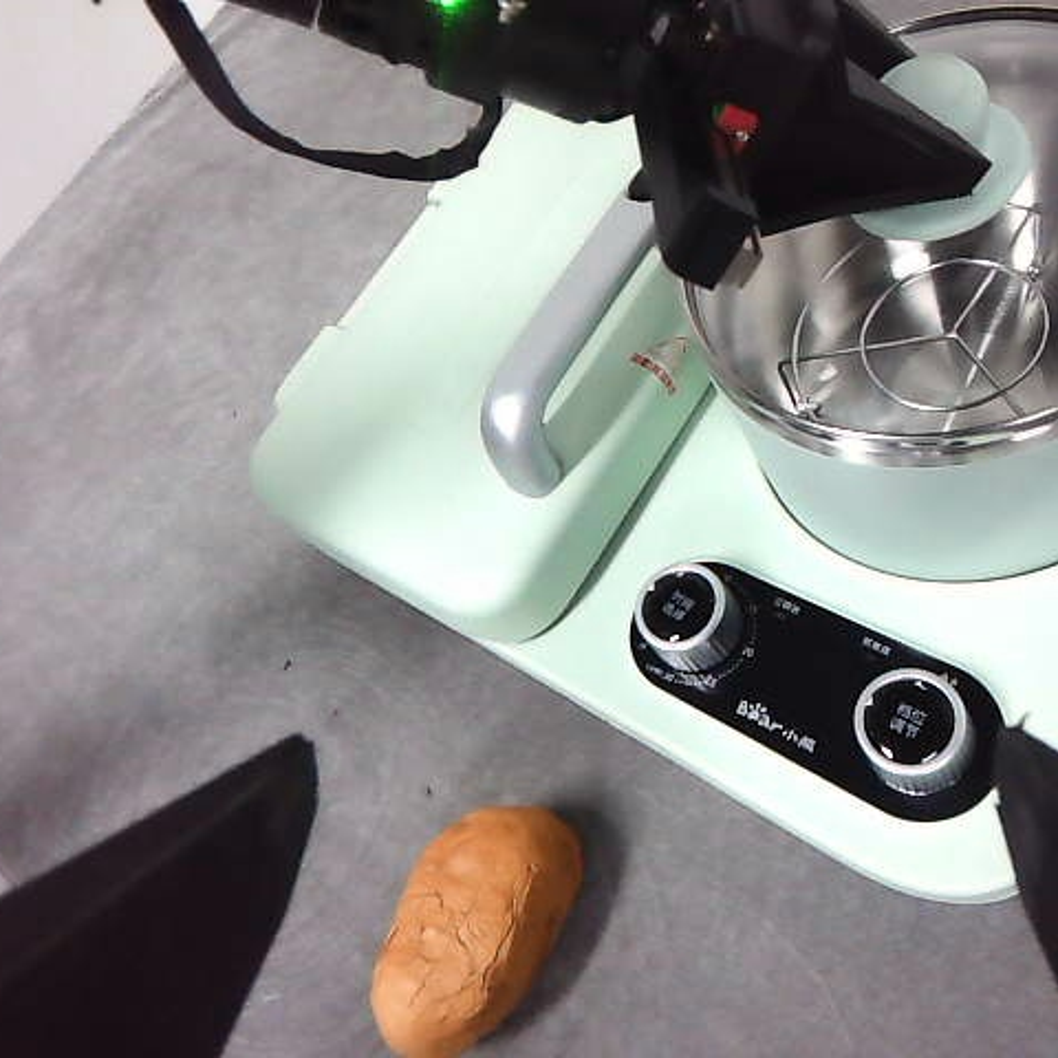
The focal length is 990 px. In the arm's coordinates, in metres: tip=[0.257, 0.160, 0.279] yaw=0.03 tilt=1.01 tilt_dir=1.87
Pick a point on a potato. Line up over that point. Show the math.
Potato: pixel (492, 887)
Going straight down, the gripper lands at: (956, 1023)
Error right in the image ≈ -0.144 m
Error up in the image ≈ 0.042 m
Image right, in the arm's axes = (cos(yaw), sin(yaw)) = (cos(0.03), sin(0.03)) = (1.000, 0.030)
Image up, in the arm's axes = (-sin(yaw), cos(yaw)) = (-0.030, 1.000)
Move = error right * image right + error up * image up = -0.144 * (1.000, 0.030) + 0.042 * (-0.030, 1.000) = (-0.145, 0.038) m
Target = tip + move = (0.257, 0.160) + (-0.145, 0.038) = (0.112, 0.198) m
Distance to move = sqrt((-0.145)^2 + 0.038^2) = 0.150 m
Lined up before moving (within 0.02 m)? 0.150 >= 0.02, so no
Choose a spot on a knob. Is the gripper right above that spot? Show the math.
Knob: pixel (913, 728)
Going straight down, the gripper lands at: (956, 1023)
Error right in the image ≈ 0.010 m, ignoring height (the point only appears left of the landing spot because of the viewpoint)
Error up in the image ≈ 0.068 m
Image right, in the arm's axes = (cos(yaw), sin(yaw)) = (cos(0.03), sin(0.03)) = (1.000, 0.030)
Image up, in the arm's axes = (-sin(yaw), cos(yaw)) = (-0.030, 1.000)
Move = error right * image right + error up * image up = 0.010 * (1.000, 0.030) + 0.068 * (-0.030, 1.000) = (0.008, 0.068) m
Target = tip + move = (0.257, 0.160) + (0.008, 0.068) = (0.265, 0.228) m
Distance to move = sqrt(0.008^2 + 0.068^2) = 0.068 m
Lined up (within 0.02 m)? 0.068 >= 0.02, so no
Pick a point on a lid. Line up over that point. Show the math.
Lid: pixel (880, 351)
Going straight down, the gripper lands at: (956, 1023)
Error right in the image ≈ 0.022 m, ignoring height (the point only appears left of the landing spot because of the viewpoint)
Error up in the image ≈ 0.172 m
Image right, in the arm's axes = (cos(yaw), sin(yaw)) = (cos(0.03), sin(0.03)) = (1.000, 0.030)
Image up, in the arm's axes = (-sin(yaw), cos(yaw)) = (-0.030, 1.000)
Move = error right * image right + error up * image up = 0.022 * (1.000, 0.030) + 0.172 * (-0.030, 1.000) = (0.017, 0.173) m
Target = tip + move = (0.257, 0.160) + (0.017, 0.173) = (0.274, 0.333) m
Distance to move = sqrt(0.017^2 + 0.173^2) = 0.174 m
Lined up before moving (within 0.02 m)? 0.174 >= 0.02, so no
